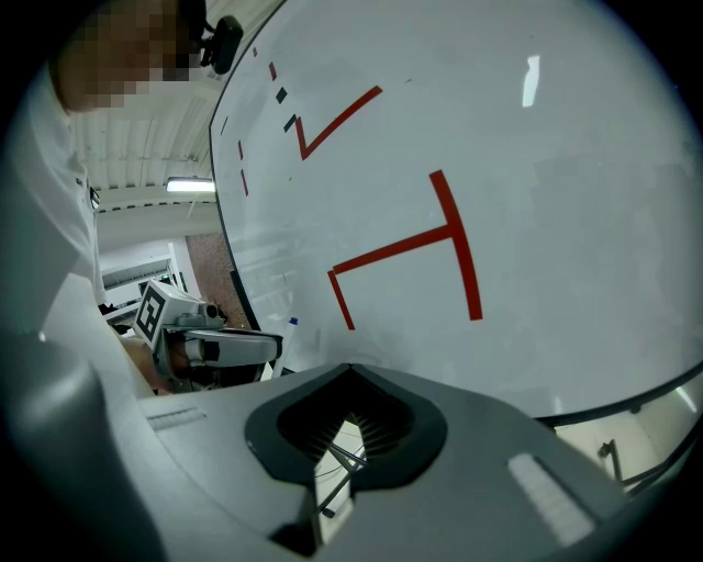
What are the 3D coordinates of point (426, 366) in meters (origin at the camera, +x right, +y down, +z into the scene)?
(0.081, 0.094, 0.160)

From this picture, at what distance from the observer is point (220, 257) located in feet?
13.048

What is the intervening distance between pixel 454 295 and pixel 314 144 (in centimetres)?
21.5

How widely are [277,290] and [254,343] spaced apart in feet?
0.538

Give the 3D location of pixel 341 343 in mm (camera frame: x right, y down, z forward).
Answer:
(-17, 92, 232)

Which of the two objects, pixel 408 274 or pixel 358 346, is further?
pixel 358 346

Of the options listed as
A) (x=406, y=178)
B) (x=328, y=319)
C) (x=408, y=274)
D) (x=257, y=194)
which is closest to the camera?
(x=406, y=178)

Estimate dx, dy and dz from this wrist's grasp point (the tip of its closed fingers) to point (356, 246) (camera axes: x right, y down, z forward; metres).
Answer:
(0.011, -0.087, 0.062)

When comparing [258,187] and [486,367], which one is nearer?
[486,367]

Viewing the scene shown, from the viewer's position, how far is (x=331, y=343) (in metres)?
0.247

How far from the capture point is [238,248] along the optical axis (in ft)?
1.210

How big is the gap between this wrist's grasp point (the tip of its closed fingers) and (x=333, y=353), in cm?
16.3

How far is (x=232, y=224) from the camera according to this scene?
0.361 m

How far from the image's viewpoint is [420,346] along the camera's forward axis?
0.159 metres

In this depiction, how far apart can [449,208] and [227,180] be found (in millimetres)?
486

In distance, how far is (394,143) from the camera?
0.114 meters

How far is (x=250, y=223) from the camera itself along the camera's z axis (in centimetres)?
29.4

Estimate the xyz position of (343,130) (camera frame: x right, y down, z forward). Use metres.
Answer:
(-0.009, -0.152, 0.134)

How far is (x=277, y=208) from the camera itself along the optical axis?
0.749 feet

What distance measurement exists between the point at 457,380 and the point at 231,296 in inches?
203.05

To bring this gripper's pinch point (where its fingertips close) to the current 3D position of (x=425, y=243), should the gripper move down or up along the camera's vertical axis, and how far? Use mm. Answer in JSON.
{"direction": "up", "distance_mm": 83}

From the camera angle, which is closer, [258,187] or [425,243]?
[425,243]

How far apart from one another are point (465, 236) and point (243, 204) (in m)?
0.389

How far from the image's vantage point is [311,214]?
19.2 centimetres

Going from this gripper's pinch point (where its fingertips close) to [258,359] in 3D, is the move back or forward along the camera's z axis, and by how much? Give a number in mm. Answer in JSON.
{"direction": "forward", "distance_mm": 41}

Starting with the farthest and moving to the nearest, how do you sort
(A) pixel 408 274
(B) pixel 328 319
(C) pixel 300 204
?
(B) pixel 328 319 > (C) pixel 300 204 > (A) pixel 408 274
